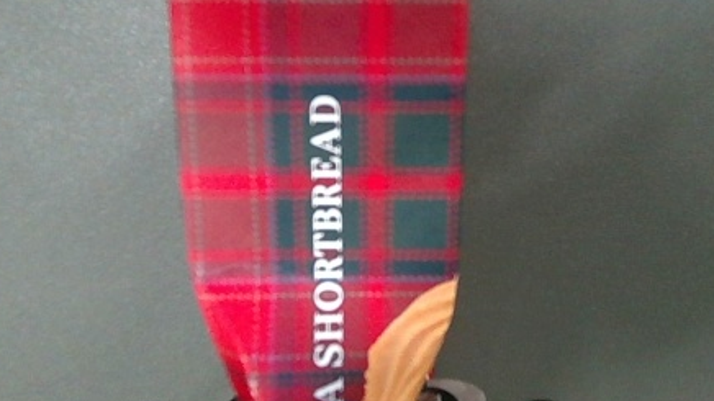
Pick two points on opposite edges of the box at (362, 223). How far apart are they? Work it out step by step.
True size ≈ 3.7 cm
Edges: (185, 223), (459, 223)
Apparent size = 459 - 185 = 274 px
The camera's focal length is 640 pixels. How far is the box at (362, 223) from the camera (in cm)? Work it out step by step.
Depth = focal length × true size / apparent size = 640 × 3.7 / 274 = 8.6 cm
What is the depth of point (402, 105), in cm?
8.4
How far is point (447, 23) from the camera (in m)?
0.082
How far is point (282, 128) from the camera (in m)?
0.083
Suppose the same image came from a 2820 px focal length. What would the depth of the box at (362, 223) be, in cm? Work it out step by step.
Depth = focal length × true size / apparent size = 2820 × 3.7 / 274 = 38.1 cm
